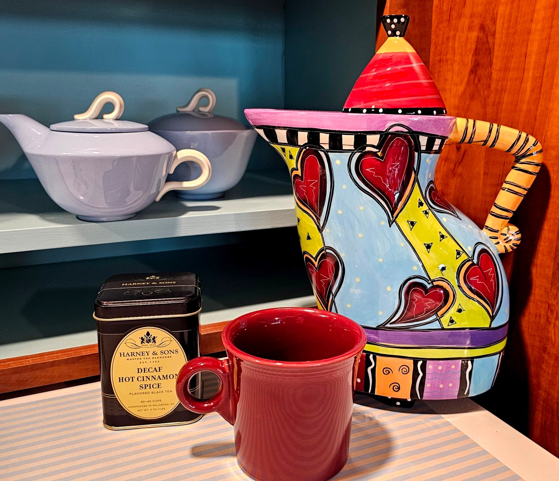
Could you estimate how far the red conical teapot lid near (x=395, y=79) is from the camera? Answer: 21.9 in
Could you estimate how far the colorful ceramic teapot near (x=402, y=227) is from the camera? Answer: 22.1 in
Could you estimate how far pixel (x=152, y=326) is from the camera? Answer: 21.9 in
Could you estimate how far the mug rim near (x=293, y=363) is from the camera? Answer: 19.0 in
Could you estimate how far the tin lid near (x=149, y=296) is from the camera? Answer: 22.0 in
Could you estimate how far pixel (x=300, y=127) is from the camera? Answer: 21.8 in
